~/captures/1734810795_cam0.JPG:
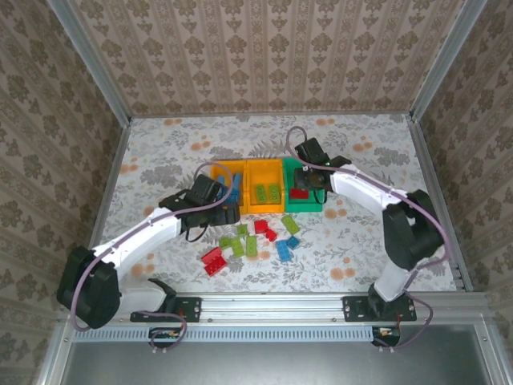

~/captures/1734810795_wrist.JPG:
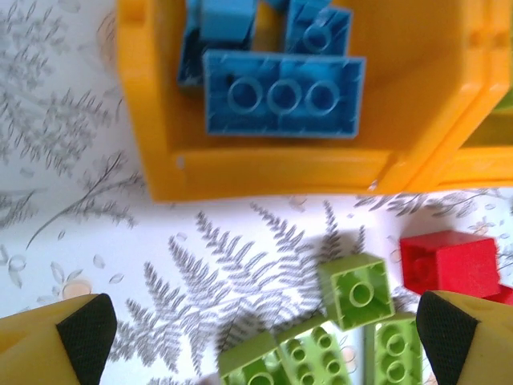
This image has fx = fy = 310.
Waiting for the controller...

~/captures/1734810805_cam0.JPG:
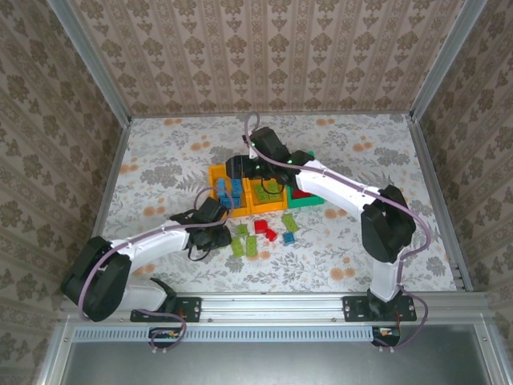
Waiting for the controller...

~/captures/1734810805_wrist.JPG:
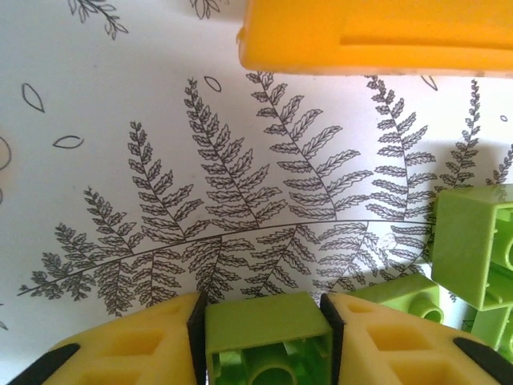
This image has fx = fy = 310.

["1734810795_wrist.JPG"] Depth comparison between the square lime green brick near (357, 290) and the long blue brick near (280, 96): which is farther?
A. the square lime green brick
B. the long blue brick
A

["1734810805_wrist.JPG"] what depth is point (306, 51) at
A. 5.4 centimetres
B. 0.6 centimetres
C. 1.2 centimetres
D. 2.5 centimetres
A

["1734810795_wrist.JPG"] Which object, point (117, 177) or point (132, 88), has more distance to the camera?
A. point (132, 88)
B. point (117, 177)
B

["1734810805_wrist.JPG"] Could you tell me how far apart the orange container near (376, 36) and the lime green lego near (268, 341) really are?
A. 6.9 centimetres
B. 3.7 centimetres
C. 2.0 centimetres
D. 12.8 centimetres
A

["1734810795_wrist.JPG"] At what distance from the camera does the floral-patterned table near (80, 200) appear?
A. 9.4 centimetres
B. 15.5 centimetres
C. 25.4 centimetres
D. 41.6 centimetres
B

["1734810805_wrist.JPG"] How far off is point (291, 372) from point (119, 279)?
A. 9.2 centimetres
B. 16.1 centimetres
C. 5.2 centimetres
C

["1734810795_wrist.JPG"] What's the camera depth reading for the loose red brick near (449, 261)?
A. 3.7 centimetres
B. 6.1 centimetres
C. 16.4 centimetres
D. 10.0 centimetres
C

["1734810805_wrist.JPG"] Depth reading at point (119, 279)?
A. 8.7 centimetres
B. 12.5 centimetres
A

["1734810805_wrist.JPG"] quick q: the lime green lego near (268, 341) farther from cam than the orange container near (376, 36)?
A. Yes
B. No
A

